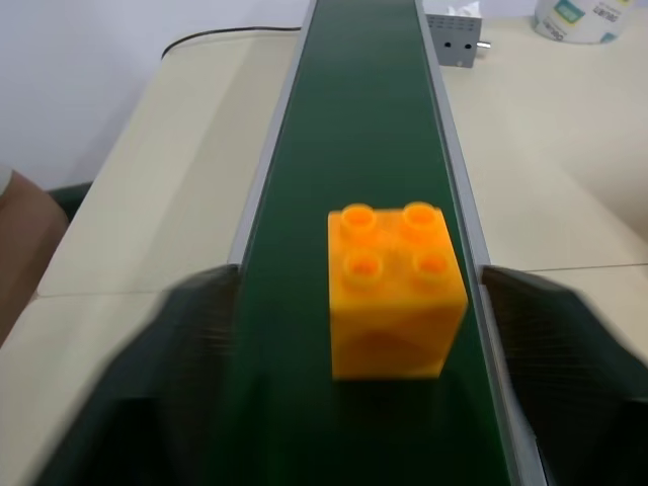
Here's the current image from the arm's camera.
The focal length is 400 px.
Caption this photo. Toy block between gripper fingers
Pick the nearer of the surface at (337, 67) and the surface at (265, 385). surface at (265, 385)
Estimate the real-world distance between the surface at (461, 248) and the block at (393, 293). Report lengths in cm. 6
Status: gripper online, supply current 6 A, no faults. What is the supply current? 6 A
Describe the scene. An orange toy block with four round studs sits on a dark green strip with grey metal edges, which runs across a cream tabletop. Blurry dark gripper fingers show on both sides in the foreground. A small grey metal box and part of a white container with printed labels are at the back right.
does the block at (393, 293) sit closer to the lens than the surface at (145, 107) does yes
